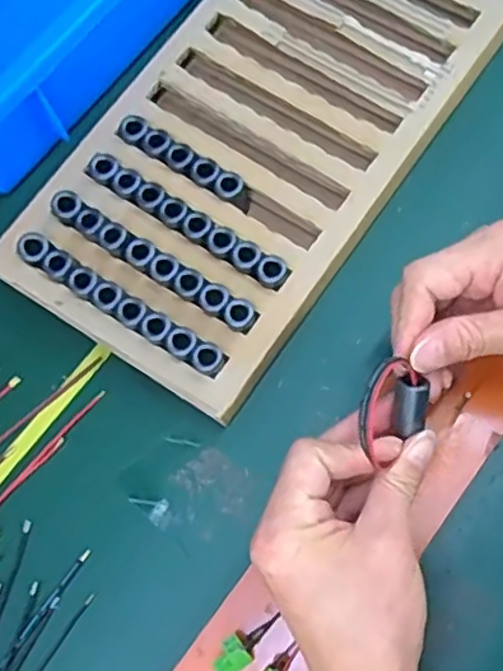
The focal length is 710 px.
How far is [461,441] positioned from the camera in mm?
382

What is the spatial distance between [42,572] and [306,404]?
0.171 metres

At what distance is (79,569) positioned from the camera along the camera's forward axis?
40.0 cm

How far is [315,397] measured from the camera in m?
0.410

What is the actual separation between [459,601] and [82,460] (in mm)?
226

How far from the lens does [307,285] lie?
413mm

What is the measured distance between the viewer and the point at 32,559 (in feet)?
1.329

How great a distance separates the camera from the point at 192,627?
0.383m

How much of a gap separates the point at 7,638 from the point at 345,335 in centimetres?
24.8

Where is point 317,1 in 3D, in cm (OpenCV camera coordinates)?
(4.5, -21.5, 47.2)

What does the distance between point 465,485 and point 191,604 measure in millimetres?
164

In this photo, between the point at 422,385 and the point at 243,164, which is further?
the point at 243,164

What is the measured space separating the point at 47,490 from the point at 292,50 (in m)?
0.310

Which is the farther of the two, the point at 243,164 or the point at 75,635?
the point at 243,164

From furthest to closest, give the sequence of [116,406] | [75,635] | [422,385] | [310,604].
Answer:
[116,406] > [75,635] > [422,385] > [310,604]

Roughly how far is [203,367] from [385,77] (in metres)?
0.223

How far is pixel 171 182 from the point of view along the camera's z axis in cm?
44.1

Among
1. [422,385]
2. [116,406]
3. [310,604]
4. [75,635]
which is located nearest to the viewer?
[310,604]

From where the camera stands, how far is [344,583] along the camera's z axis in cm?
29.9

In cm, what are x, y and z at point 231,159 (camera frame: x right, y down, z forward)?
(-1.1, -10.5, 44.0)

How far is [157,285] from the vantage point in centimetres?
42.9

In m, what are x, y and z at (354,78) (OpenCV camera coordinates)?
(0.067, -0.163, 0.457)

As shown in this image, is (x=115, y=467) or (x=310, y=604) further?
(x=115, y=467)
